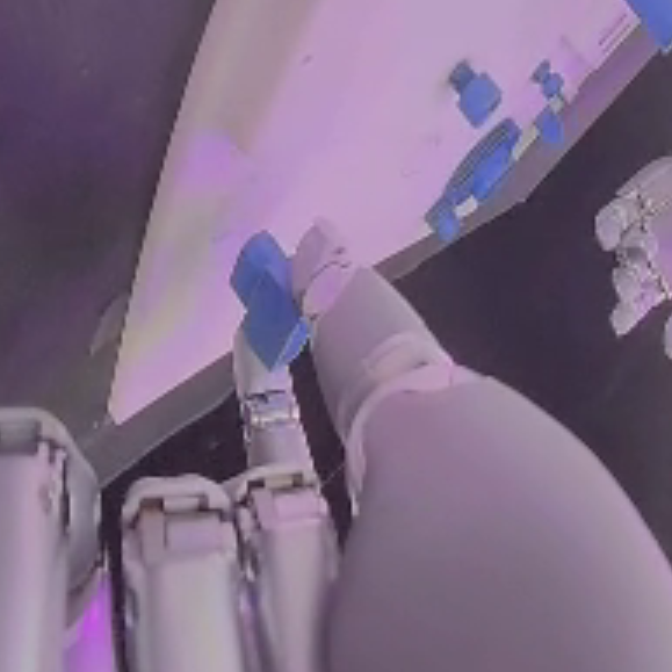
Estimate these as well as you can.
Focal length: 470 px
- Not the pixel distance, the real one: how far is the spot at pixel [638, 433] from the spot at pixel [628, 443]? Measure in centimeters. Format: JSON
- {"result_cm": 3.6}
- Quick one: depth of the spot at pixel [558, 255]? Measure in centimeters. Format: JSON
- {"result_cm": 105.1}
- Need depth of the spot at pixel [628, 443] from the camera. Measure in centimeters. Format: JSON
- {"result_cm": 107.1}
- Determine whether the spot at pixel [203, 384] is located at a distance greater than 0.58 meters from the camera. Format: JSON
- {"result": false}
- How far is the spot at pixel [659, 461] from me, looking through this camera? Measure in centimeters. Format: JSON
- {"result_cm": 105.0}
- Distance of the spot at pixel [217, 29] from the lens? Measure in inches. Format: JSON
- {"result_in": 3.3}
